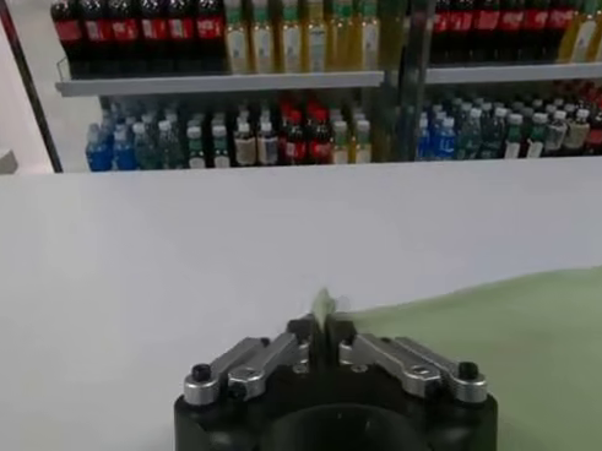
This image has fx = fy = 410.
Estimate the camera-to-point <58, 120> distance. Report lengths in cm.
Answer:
118.9 cm
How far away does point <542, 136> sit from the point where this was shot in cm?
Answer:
88.3 cm
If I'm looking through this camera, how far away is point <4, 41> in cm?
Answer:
161.8 cm
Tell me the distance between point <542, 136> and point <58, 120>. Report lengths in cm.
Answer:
128.9 cm
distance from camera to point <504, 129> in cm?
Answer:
89.0 cm
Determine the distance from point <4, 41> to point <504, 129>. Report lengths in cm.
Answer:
187.7 cm
